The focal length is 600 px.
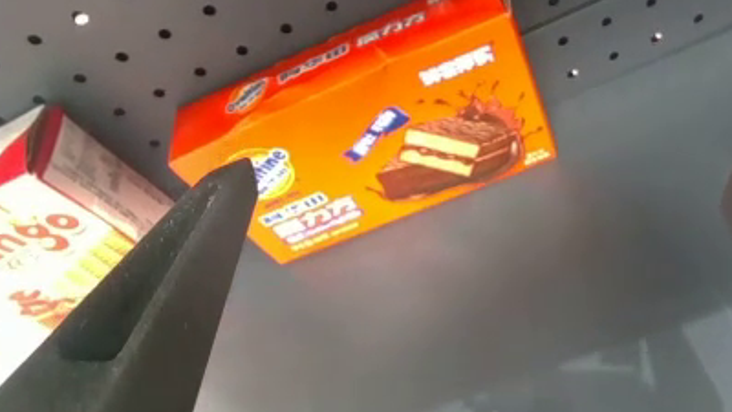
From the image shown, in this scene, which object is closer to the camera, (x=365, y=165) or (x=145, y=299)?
(x=145, y=299)

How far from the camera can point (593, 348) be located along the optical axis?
10.08 inches

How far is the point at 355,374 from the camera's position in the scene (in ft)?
0.997

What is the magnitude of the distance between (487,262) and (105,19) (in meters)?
0.210

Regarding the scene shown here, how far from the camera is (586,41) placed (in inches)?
12.48

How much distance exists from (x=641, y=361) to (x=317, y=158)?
0.178 meters

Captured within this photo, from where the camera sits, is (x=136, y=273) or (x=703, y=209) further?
(x=703, y=209)

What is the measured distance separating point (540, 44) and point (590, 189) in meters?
0.082

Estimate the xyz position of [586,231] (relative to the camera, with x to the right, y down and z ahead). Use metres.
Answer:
(0.111, 0.013, 0.291)

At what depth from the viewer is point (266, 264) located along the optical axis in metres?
0.375

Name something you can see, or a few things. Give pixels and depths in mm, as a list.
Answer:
- orange box [359,112]: 289 mm

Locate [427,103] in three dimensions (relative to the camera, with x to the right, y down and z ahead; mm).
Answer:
(30, -49, 289)

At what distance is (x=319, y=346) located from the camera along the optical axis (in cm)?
32.3

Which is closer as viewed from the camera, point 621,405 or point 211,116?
point 621,405

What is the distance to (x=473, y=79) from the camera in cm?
28.0

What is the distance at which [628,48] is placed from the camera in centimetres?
32.3

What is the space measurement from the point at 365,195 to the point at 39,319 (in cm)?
19.7

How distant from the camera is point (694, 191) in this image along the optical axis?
0.277 m
